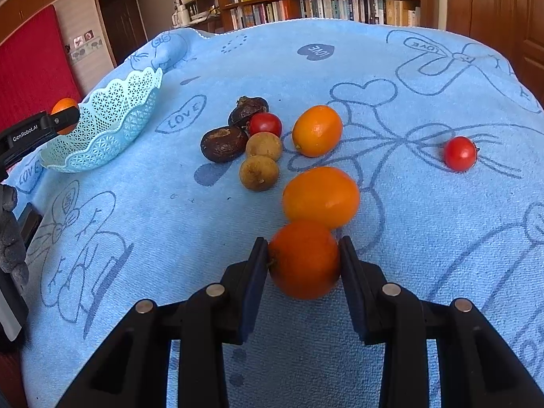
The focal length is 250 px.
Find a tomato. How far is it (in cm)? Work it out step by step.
Position in the image: (262, 122)
Edge pixels: (249, 123), (281, 124)
Apparent span = sqrt((281 - 249)**2 + (124 - 123)**2) = 32 px
Actual span ~ 2.8 cm
Depth = focal length * actual span / apparent span = 250 * 2.8 / 32 = 21.9 cm
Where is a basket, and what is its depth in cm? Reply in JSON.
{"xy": [114, 113], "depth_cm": 30.1}
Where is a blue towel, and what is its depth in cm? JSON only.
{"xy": [509, 233], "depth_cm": 12.0}
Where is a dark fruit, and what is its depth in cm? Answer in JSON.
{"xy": [222, 144], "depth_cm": 18.9}
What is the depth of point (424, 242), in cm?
13.1
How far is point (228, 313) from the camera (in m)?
0.067
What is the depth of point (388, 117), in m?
0.218
